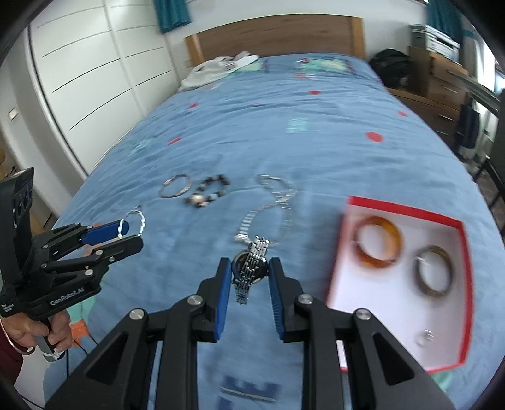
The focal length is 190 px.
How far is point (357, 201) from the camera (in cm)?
22.6
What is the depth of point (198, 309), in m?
0.07
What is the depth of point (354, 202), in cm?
22.9
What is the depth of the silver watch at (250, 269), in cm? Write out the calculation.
Physical span: about 2.1 cm
Endpoints: (234, 257), (262, 278)
Span in pixels = sqrt((262 - 234)^2 + (278 - 257)^2) = 35 px
Depth = focal length * physical span / span in pixels = 190 * 2.1 / 35 = 11.4 cm
